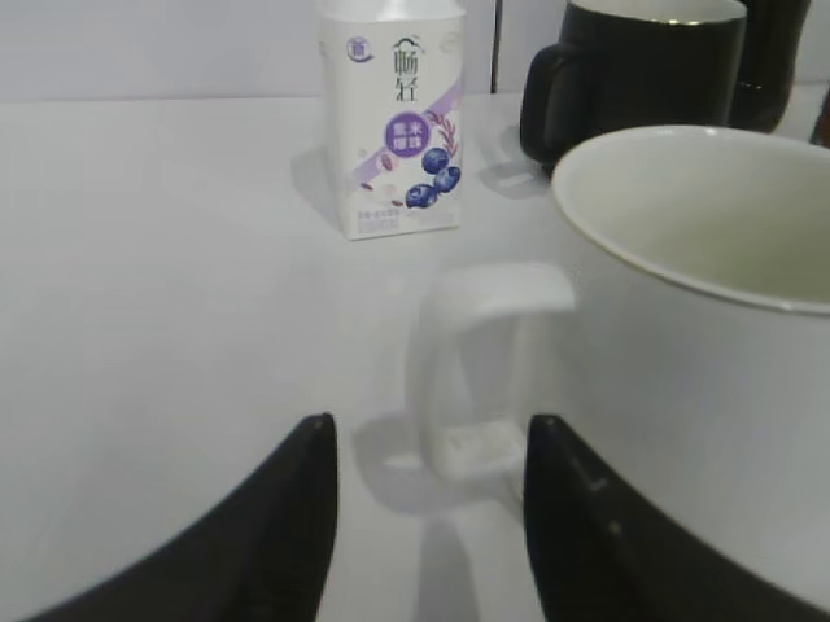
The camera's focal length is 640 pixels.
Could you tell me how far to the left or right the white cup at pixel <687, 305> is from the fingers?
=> Right 44 mm
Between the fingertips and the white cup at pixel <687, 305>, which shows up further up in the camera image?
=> The white cup at pixel <687, 305>
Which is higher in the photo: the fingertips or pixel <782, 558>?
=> The fingertips
